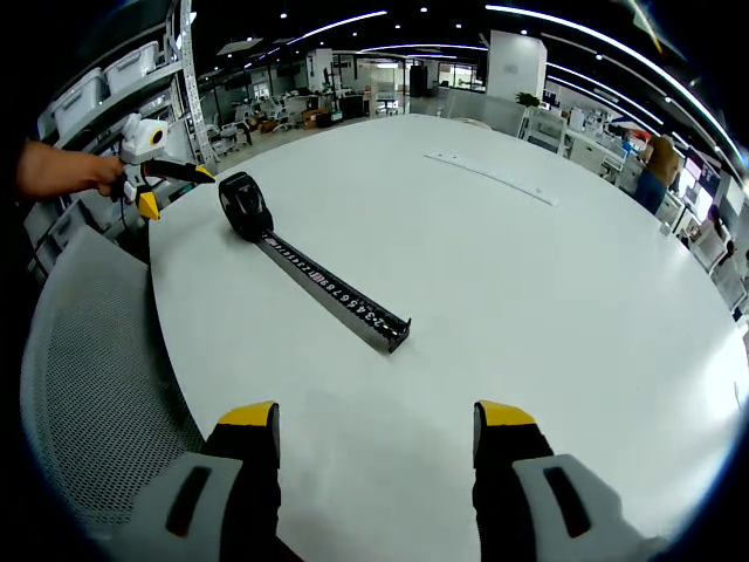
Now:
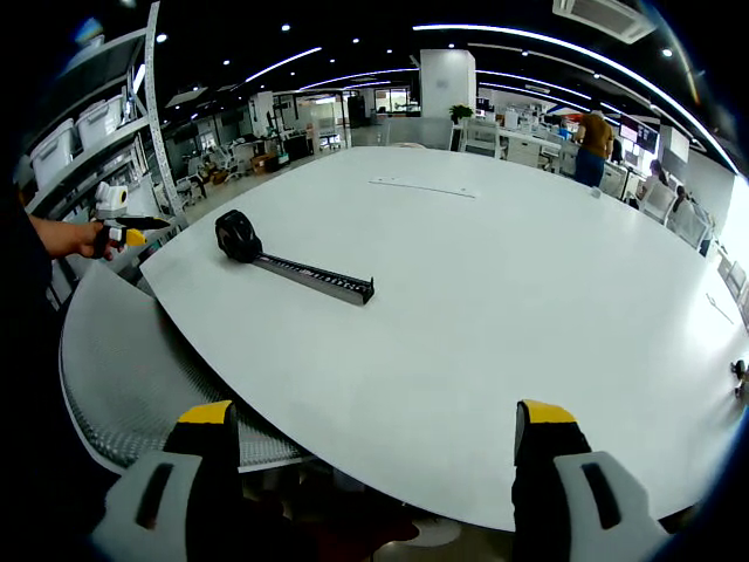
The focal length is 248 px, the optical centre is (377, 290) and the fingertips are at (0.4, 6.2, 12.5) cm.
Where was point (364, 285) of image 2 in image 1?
[397, 323]
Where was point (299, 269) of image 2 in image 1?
[309, 270]
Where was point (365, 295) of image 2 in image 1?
[393, 339]
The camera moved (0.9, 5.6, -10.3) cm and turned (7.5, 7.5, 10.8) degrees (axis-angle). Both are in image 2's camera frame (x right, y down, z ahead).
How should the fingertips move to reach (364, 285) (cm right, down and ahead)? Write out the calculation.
Match in image 1: (397, 323)
Lens distortion: small
Without the rotation = (397, 323) rotated by (-7.5, -7.5, -10.8) degrees = (374, 355)
Disparity in y = 355 − 285 = 70 px
Pixels from centre = 355 − 290 = 65 px
Depth = (focal length × move down − pixels from centre × move ahead) ÷ disparity = (248 × 5.6 − 65 × (-10.3)) ÷ 70 = (1388.8 − (-669.5)) ÷ 70 = 2058.3 ÷ 70 = 29.4 cm
Right of the camera = (x − centre x) × depth ÷ focal length = (364 − 377) × 29.4 ÷ 248 = -1.5 cm
Down from the camera = (y − centre y) × depth ÷ focal length = (285 − 290) × 29.4 ÷ 248 = -0.6 cm
Offset = (right, down, depth) − fingertips = (-1.5, -0.6, 29.4) − (0.4, 6.2, 12.5) = (-1.9, -6.8, 16.9) cm
Would the fingertips close on that exact spot? no
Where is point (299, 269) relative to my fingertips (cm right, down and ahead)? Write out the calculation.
Match in image 1: (309, 270)
Lens distortion: small
Without the rotation = (309, 270) rotated by (-7.5, -7.5, -10.8) degrees = (273, 319)
Disparity in y = 319 − 269 = 50 px
Pixels from centre = 319 − 290 = 29 px
Depth = (focal length × move down − pixels from centre × move ahead) ÷ disparity = (248 × 5.6 − 29 × (-10.3)) ÷ 50 = (1388.8 − (-298.7)) ÷ 50 = 1687.5 ÷ 50 = 33.8 cm
Right of the camera ≈ -11.1 cm
Down from the camera ≈ -2.9 cm
Offset = (right, down, depth) − fingertips = (-11.1, -2.9, 33.8) − (0.4, 6.2, 12.5) = (-11.5, -9.1, 21.3) cm
Would the fingertips close on that exact spot? no
